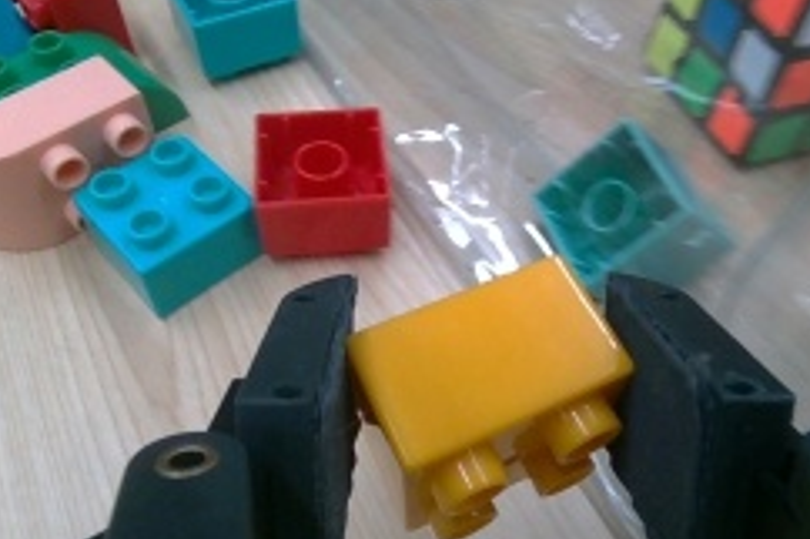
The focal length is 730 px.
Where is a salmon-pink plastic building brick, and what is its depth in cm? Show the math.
Pixel: (11, 155)
Edge pixels: (15, 96), (76, 230)
Apparent size = √((76 - 15)² + (230 - 96)²) = 147 px
Actual size ≈ 3.4 cm
Depth = focal length × actual size / apparent size = 730 × 3.4 / 147 = 16.9 cm
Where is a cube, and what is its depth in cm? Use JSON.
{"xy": [232, 1], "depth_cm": 21.3}
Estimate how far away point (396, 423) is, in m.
0.085
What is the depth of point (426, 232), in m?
0.193
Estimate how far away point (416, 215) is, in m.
0.196
